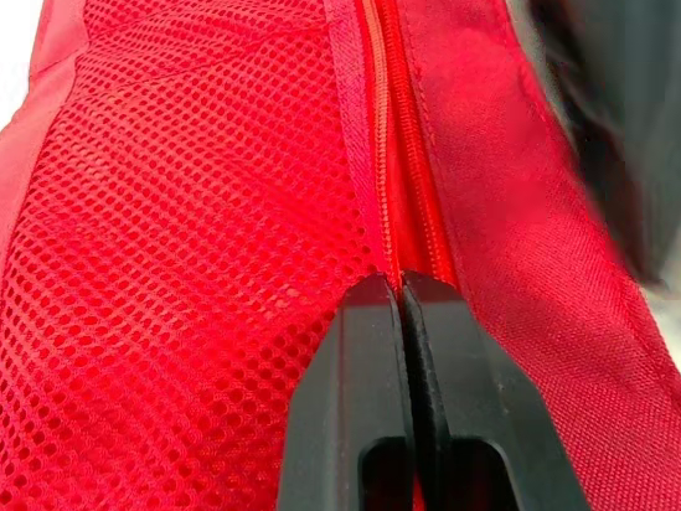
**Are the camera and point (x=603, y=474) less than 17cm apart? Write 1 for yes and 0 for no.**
1

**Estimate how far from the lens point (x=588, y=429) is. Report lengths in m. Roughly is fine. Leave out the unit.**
0.09

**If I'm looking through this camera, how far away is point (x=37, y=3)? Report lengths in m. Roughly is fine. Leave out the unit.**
0.21

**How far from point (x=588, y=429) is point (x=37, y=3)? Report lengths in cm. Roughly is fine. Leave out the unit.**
26

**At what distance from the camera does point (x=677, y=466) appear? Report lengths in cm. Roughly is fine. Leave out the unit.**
9

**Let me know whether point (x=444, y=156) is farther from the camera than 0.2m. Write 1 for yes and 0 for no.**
0

